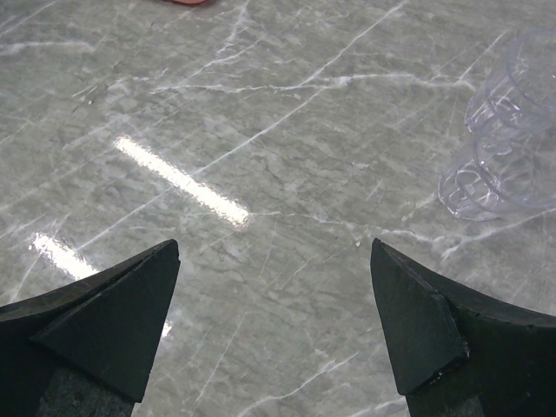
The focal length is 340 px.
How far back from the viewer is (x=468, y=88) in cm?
38.5

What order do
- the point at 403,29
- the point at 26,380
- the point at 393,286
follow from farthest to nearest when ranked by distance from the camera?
the point at 403,29
the point at 393,286
the point at 26,380

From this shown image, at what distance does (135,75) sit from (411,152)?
319 mm

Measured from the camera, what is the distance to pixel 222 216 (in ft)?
1.13

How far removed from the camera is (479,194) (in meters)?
0.35

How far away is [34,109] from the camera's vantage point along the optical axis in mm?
375

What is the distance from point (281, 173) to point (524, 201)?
0.25 metres

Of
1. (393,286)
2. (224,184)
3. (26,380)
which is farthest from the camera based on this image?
(224,184)

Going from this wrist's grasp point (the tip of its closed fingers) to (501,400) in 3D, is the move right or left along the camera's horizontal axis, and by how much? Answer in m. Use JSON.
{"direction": "right", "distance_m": 0.045}

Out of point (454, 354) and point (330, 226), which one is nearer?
point (454, 354)

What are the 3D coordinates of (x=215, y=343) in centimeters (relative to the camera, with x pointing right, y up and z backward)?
(-6.4, -12.7, -31.4)

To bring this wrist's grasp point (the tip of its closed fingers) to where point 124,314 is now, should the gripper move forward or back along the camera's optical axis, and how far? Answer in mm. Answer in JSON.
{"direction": "back", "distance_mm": 49}

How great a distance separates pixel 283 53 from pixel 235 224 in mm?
208

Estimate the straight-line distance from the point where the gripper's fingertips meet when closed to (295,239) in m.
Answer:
0.19

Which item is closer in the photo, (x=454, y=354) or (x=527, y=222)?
(x=454, y=354)

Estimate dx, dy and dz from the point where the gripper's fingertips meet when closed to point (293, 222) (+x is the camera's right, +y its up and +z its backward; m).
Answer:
(0.014, 0.002, -0.194)

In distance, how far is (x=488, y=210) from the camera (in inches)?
13.67

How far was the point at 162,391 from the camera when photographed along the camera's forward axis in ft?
1.00

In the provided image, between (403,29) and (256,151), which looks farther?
(403,29)

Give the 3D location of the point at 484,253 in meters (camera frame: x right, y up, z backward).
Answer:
(0.198, -0.046, -0.337)

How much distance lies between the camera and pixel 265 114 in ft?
1.23

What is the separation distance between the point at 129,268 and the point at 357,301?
257mm

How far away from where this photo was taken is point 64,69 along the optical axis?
0.39 m

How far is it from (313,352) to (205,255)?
0.14 m

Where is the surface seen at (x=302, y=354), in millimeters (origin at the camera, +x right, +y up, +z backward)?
(16, -136, -312)

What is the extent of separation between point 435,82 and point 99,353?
412 millimetres

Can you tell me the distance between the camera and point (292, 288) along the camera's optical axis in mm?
327
